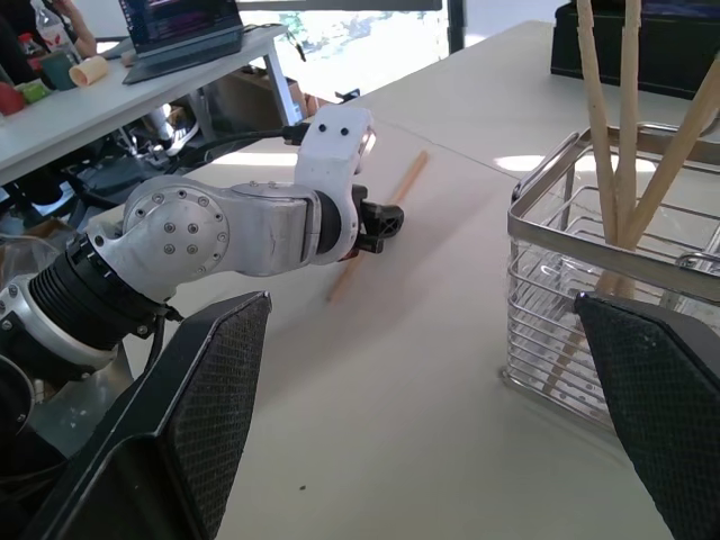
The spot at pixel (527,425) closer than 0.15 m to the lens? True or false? False
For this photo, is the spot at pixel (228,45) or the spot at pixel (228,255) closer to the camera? The spot at pixel (228,255)
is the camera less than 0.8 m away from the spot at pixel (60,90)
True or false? False
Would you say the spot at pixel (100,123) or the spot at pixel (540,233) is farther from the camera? The spot at pixel (100,123)
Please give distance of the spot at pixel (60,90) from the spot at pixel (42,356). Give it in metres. 1.331 m
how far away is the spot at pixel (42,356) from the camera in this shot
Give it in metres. 0.227 m
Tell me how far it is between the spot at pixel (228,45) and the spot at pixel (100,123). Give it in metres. 0.418 m
